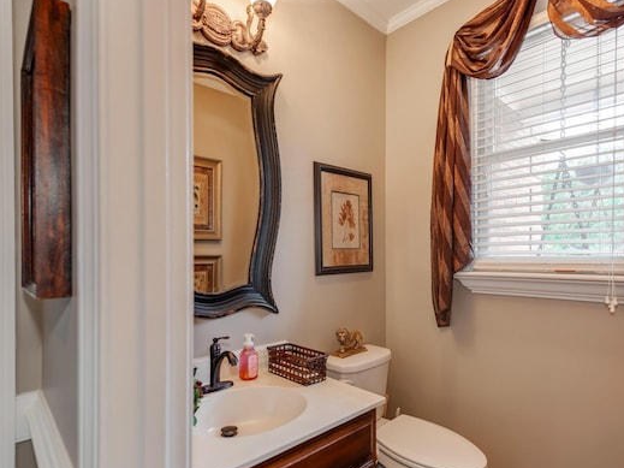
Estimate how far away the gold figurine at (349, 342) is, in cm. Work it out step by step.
Edge pixels: (334, 350), (365, 350)
True span ≈ 15.3 cm
Span in the image = 365 - 334 = 31 px
Focal length ≈ 360 px
Depth = focal length · true span / span in the image = 360 · 15.3 / 31 = 177.7 cm
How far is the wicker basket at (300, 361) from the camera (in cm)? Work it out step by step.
Edge pixels: (267, 355), (326, 372)
True span ≈ 24.2 cm
Span in the image = √((326 - 267)² + (372 - 355)²) = 61 px
Depth = focal length · true span / span in the image = 360 · 24.2 / 61 = 142.8 cm
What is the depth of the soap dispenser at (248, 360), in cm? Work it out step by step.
Edge pixels: (248, 333), (248, 381)
True span ≈ 18.7 cm
Span in the image = 381 - 333 = 48 px
Depth = focal length · true span / span in the image = 360 · 18.7 / 48 = 140.2 cm
